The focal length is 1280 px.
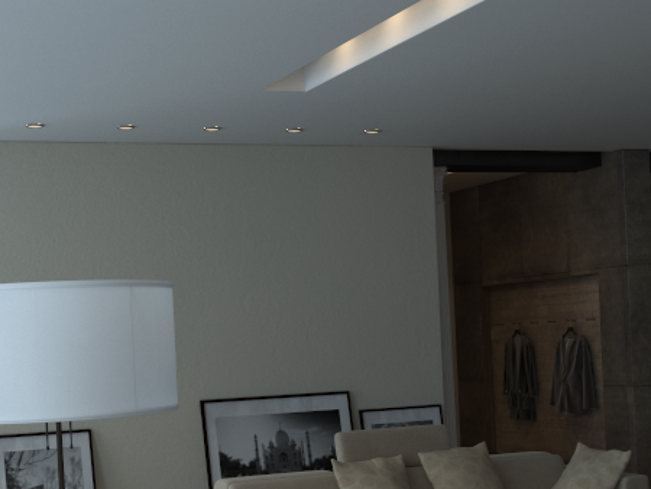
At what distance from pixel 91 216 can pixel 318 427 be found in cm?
228

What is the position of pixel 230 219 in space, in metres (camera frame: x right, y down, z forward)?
(-0.70, -0.18, 9.42)

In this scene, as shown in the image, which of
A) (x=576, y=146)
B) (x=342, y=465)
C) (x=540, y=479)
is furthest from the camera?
(x=576, y=146)

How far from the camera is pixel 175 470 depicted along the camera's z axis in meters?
9.08

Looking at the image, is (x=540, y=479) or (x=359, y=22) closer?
(x=359, y=22)

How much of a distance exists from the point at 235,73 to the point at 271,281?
275 cm

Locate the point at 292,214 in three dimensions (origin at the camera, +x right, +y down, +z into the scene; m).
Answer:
(-0.25, -0.22, 9.62)

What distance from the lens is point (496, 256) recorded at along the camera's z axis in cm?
1267

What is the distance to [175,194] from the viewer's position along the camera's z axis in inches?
365

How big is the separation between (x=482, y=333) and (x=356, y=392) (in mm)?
3505

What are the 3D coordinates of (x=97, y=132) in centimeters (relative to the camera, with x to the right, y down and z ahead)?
(-153, -75, 867)

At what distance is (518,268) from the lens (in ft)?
40.4

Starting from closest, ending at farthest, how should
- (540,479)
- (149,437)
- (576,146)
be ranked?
(540,479), (149,437), (576,146)

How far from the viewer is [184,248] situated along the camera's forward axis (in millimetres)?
9256

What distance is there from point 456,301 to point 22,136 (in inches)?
235

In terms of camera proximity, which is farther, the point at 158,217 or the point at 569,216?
the point at 569,216

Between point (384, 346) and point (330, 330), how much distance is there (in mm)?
464

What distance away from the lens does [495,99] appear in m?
8.23

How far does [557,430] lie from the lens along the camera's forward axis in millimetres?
11902

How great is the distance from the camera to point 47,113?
25.9 ft

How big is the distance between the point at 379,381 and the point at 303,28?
424 cm

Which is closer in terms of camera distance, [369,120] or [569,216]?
[369,120]

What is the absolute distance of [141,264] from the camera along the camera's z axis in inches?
359
